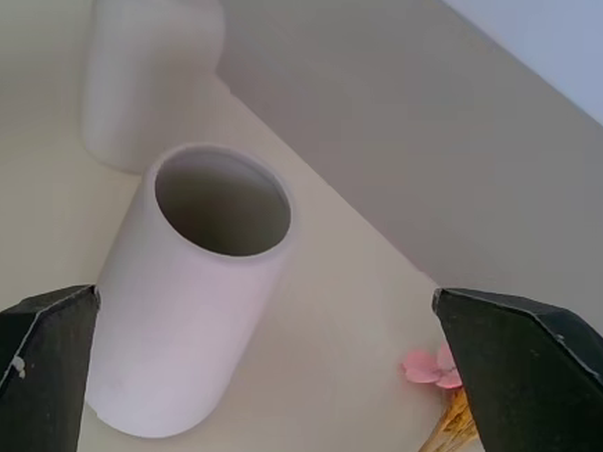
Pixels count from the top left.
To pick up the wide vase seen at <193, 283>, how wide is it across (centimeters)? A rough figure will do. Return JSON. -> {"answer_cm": 7}
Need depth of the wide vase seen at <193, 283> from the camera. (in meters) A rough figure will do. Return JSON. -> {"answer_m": 0.19}
